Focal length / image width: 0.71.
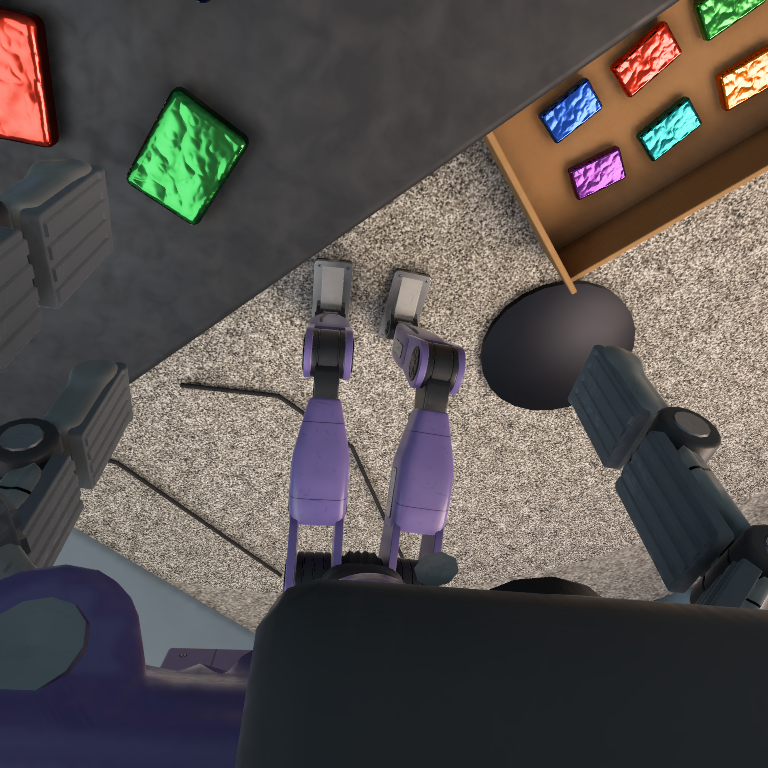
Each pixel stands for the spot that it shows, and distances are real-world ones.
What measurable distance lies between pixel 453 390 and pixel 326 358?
0.812 ft

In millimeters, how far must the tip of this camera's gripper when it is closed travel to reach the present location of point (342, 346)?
843

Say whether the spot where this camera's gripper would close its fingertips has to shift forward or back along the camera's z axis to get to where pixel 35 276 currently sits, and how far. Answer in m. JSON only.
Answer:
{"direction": "back", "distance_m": 0.048}

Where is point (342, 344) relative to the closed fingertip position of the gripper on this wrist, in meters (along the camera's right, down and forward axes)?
(-0.069, -0.059, 0.840)

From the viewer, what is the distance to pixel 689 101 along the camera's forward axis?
118.0cm

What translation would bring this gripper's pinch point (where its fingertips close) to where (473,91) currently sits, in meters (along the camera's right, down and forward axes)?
(0.092, -0.272, 0.382)

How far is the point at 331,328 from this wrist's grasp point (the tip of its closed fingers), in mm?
972

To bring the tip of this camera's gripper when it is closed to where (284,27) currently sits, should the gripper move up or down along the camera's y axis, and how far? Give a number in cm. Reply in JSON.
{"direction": "up", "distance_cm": 31.0}

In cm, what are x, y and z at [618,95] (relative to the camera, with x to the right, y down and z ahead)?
(50.6, -62.2, 118.9)

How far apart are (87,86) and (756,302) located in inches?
65.65

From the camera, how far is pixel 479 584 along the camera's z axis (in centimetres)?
232.8

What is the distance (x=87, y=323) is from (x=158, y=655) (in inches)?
70.64

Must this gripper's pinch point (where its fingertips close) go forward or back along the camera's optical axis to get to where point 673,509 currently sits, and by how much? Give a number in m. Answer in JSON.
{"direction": "back", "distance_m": 0.036}

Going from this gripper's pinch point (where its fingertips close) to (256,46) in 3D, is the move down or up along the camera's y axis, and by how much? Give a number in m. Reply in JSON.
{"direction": "up", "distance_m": 0.298}

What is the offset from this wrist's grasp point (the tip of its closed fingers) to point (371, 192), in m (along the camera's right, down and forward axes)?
(-0.008, -0.193, 0.437)

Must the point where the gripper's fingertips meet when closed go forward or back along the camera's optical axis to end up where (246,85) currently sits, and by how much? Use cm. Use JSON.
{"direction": "forward", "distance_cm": 37.1}

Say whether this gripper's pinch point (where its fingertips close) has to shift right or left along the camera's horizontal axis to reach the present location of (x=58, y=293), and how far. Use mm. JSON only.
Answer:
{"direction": "left", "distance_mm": 59}

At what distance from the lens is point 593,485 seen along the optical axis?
1.977 m

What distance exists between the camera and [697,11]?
1.084m

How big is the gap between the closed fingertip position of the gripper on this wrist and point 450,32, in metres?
0.474
